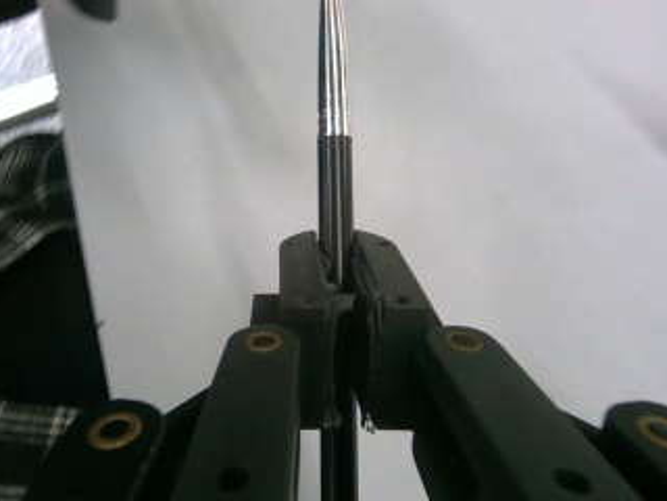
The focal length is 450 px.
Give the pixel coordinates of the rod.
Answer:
(330,84)

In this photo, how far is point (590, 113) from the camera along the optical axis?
0.24m

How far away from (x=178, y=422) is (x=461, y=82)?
237mm

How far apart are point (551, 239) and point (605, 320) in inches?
1.56

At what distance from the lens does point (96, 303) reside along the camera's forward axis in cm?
19.8

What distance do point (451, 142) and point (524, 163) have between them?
0.04m

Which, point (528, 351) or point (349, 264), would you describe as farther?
point (528, 351)

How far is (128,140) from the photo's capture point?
0.24m

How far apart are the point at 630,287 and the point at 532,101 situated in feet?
0.34

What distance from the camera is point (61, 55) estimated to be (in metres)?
0.27

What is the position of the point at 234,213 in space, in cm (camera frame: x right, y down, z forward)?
(-4.9, -1.8, 21.8)

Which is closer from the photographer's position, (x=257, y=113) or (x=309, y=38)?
(x=257, y=113)

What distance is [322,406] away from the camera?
0.08 metres

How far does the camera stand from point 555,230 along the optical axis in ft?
0.70

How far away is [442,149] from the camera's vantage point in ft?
0.76

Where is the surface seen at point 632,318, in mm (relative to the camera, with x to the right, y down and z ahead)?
(121, 28, 195)

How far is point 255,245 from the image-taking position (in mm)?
211

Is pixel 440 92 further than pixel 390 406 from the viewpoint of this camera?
Yes
